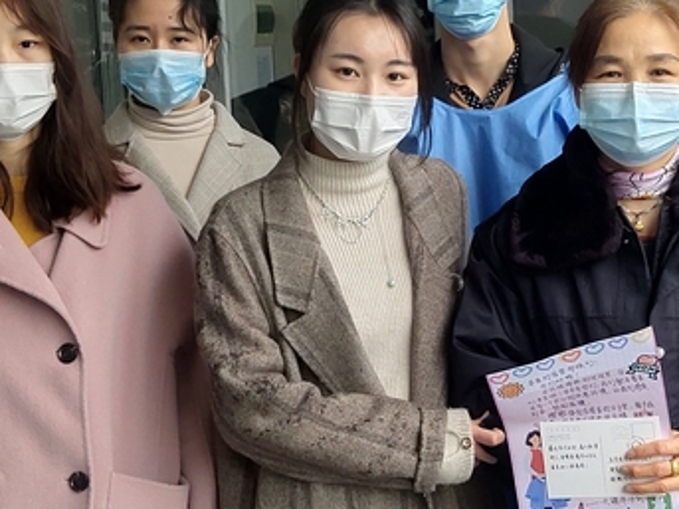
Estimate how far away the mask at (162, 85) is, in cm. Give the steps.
Endpoints: (120, 79), (205, 79)
Actual span ~ 13.7 cm
Span in pixels = 205 - 120 = 85 px
Focal length ~ 1710 px
Distance = focal length * actual span / span in pixels = 1710 * 13.7 / 85 = 275.6 cm
